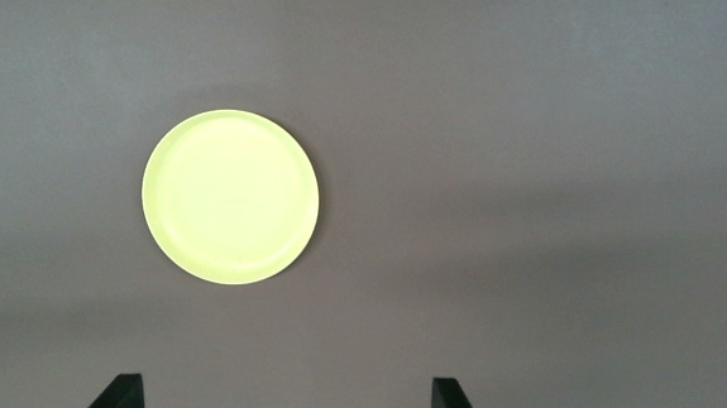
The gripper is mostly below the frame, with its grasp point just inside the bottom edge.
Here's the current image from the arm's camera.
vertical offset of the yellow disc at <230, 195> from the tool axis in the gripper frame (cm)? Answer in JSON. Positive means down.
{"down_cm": -3.4}
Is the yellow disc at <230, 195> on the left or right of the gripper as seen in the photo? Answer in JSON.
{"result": "left"}
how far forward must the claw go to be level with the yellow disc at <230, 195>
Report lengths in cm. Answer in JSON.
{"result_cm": 37.2}
